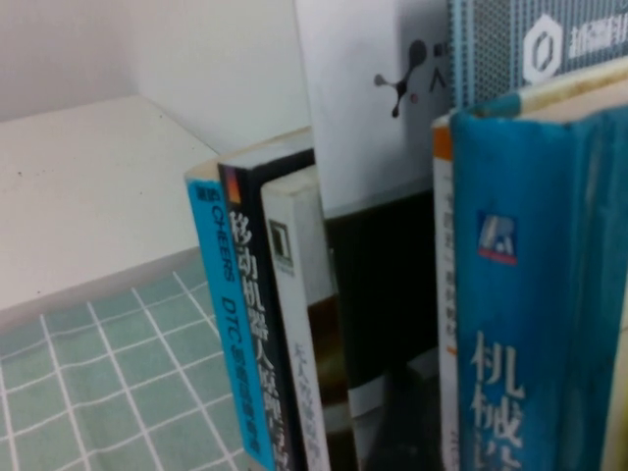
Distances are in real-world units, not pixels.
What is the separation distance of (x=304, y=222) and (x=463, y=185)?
0.157 ft

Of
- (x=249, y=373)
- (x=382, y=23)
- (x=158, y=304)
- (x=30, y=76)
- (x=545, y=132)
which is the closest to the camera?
(x=545, y=132)

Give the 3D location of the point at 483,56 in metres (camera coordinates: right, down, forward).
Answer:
(0.038, -0.040, 0.128)

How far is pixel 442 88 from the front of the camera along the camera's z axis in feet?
0.474

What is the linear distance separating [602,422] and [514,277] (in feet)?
0.123

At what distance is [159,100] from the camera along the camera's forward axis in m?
0.797

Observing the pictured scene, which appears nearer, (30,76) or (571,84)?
(571,84)

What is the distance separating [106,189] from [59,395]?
27.5 centimetres

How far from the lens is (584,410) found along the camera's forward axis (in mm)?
107

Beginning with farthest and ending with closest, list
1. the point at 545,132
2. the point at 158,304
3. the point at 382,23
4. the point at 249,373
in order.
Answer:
the point at 158,304 > the point at 249,373 > the point at 382,23 > the point at 545,132

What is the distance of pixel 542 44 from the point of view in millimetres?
134

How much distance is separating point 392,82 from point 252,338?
0.270 feet

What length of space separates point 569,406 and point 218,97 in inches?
24.18

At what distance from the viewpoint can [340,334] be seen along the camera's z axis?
5.96 inches

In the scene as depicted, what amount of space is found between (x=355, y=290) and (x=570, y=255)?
6.4 centimetres

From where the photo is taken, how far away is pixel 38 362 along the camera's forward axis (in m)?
0.448

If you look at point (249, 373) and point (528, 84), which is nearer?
point (528, 84)

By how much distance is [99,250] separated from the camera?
53.1 centimetres

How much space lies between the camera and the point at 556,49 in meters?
0.136

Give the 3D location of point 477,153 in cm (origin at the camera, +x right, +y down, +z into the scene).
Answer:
(2.7, -1.4, 9.6)

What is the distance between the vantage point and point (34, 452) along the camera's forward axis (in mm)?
376

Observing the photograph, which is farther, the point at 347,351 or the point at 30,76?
the point at 30,76

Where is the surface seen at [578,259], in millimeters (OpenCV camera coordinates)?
(42, 3, 93)
